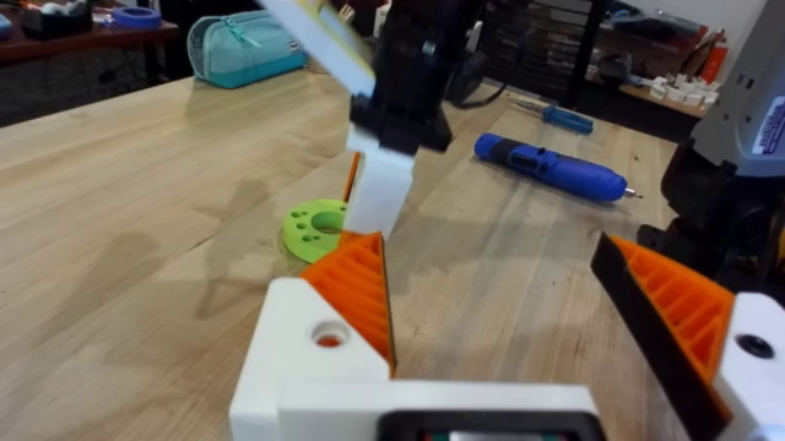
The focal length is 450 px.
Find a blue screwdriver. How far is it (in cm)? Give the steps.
Pixel: (552, 165)
Edge pixels: (474, 145), (626, 192)
Size in the image = √((626 − 474)² + (192 − 145)²) = 159 px
Real size ≈ 21.2 cm
Distance from the camera = focal length × real size / size in the image = 450 × 21.2 / 159 = 60.0 cm
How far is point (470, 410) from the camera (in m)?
0.083
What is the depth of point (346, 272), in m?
0.139
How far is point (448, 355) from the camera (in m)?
0.358
